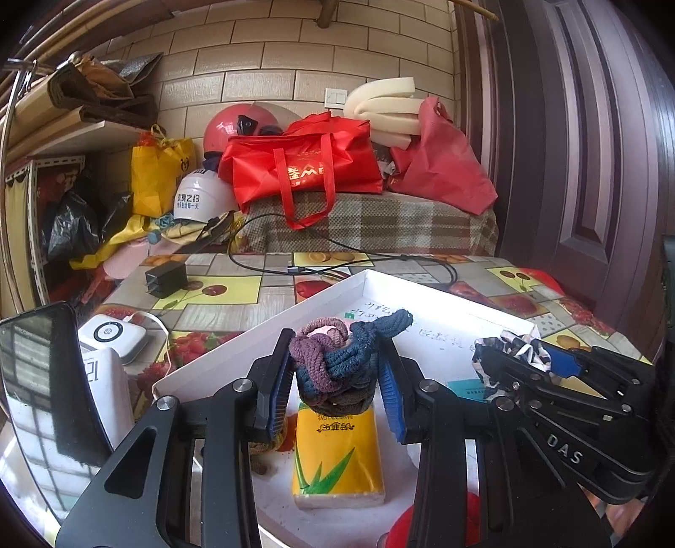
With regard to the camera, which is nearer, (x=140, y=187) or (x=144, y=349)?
(x=144, y=349)

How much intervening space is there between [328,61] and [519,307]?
3.289 feet

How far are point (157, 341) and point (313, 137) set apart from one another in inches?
21.44

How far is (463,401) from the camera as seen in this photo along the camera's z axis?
2.78 inches

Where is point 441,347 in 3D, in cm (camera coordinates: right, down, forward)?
(11.9, 8.0, 26.3)

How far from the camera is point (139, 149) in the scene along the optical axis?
496 mm

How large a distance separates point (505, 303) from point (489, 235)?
38.0 centimetres

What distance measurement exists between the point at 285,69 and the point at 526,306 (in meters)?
1.030

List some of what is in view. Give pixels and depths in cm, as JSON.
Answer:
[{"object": "yellow tissue pack", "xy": [336, 455], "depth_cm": 12.0}]

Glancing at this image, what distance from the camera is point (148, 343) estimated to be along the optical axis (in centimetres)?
22.9

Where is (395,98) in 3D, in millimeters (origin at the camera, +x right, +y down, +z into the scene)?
(174, -496, 587)

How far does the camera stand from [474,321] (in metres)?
0.281

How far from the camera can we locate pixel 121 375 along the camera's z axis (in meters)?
0.150

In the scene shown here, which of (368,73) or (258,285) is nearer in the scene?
(258,285)

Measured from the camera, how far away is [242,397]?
7.0cm

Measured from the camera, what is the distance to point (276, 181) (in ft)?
1.819

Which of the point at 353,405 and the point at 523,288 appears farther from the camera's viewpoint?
the point at 523,288

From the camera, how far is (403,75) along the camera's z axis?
0.788 m
